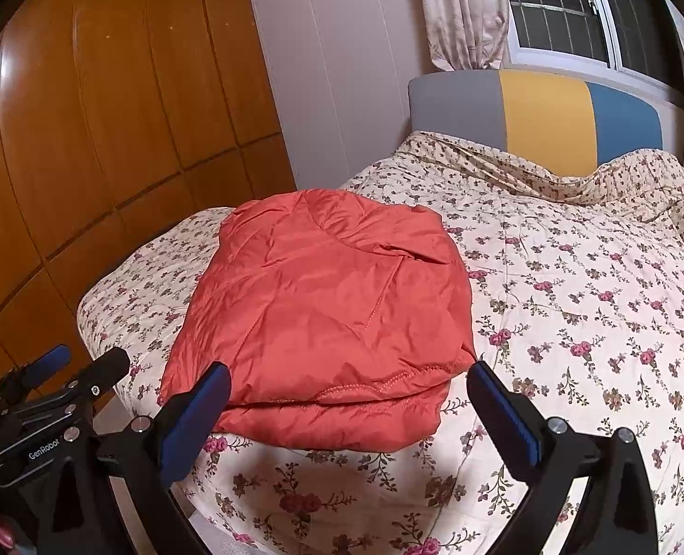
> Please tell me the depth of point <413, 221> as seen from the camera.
261 millimetres
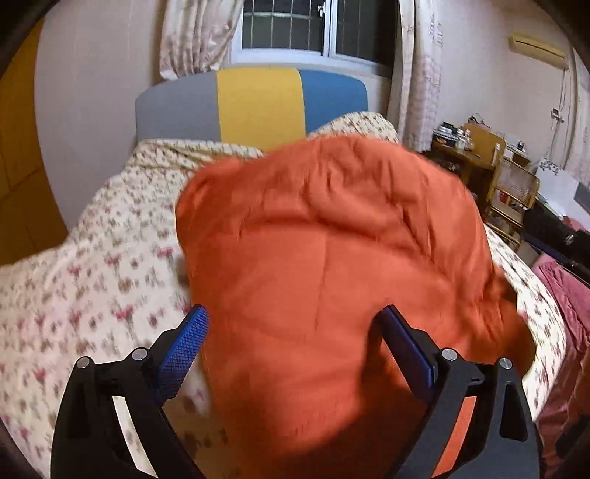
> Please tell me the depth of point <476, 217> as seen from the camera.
136 millimetres
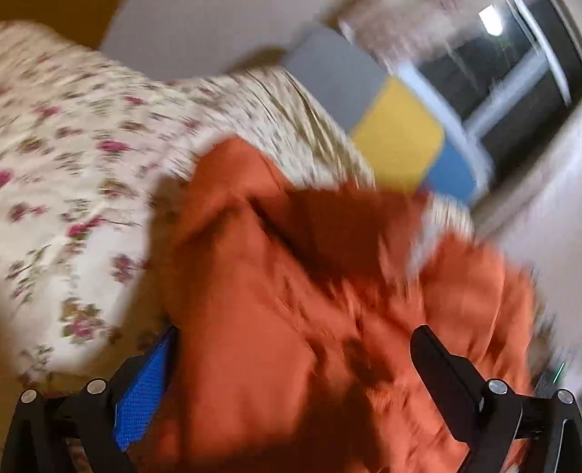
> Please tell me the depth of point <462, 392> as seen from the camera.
63 millimetres
